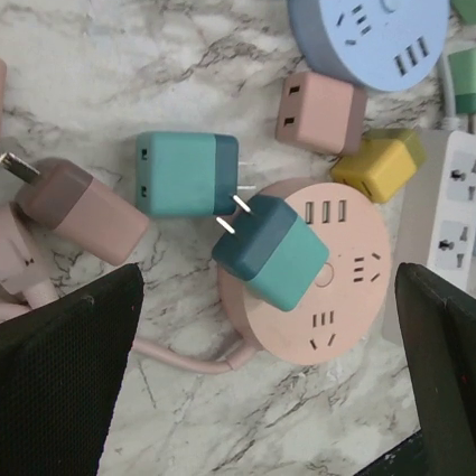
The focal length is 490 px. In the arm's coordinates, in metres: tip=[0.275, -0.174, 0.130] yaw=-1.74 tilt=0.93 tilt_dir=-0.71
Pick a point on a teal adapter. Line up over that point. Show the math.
Teal adapter: at (187, 161)
Where the gripper would land: (141, 226)
Error right in the picture ~ 0.015 m
Error up in the picture ~ 0.033 m
Picture right, in the arm's axes = (cos(yaw), sin(yaw)) = (cos(-1.74), sin(-1.74)) = (-0.168, -0.986)
Picture up, in the arm's axes = (-sin(yaw), cos(yaw)) = (0.986, -0.168)
Move = error right * picture right + error up * picture up = 0.015 * (-0.168, -0.986) + 0.033 * (0.986, -0.168) = (0.030, -0.020) m
New position = tip + move = (0.275, -0.174) + (0.030, -0.020) = (0.305, -0.194) m
Distance to move = sqrt(0.030**2 + (-0.020)**2) = 0.036 m
Lined up already (within 0.02 m)? 0.036 >= 0.02, so no
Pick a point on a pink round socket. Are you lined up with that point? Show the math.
Pink round socket: at (309, 335)
Where the gripper would land: (141, 226)
Error right in the picture ~ 0.087 m
Error up in the picture ~ -0.067 m
Picture right, in the arm's axes = (cos(yaw), sin(yaw)) = (cos(-1.74), sin(-1.74)) = (-0.168, -0.986)
Picture up, in the arm's axes = (-sin(yaw), cos(yaw)) = (0.986, -0.168)
Move = error right * picture right + error up * picture up = 0.087 * (-0.168, -0.986) + (-0.067) * (0.986, -0.168) = (-0.081, -0.075) m
New position = tip + move = (0.275, -0.174) + (-0.081, -0.075) = (0.194, -0.249) m
Distance to move = sqrt((-0.081)**2 + (-0.075)**2) = 0.110 m
Lined up (within 0.02 m)? 0.110 >= 0.02, so no
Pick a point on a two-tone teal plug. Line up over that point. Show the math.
Two-tone teal plug: at (269, 251)
Where the gripper would land: (141, 226)
Error right in the picture ~ 0.042 m
Error up in the picture ~ -0.008 m
Picture right, in the arm's axes = (cos(yaw), sin(yaw)) = (cos(-1.74), sin(-1.74)) = (-0.168, -0.986)
Picture up, in the arm's axes = (-sin(yaw), cos(yaw)) = (0.986, -0.168)
Move = error right * picture right + error up * picture up = 0.042 * (-0.168, -0.986) + (-0.008) * (0.986, -0.168) = (-0.015, -0.040) m
New position = tip + move = (0.275, -0.174) + (-0.015, -0.040) = (0.260, -0.214) m
Distance to move = sqrt((-0.015)**2 + (-0.040)**2) = 0.043 m
Lined up already (within 0.02 m)? 0.043 >= 0.02, so no
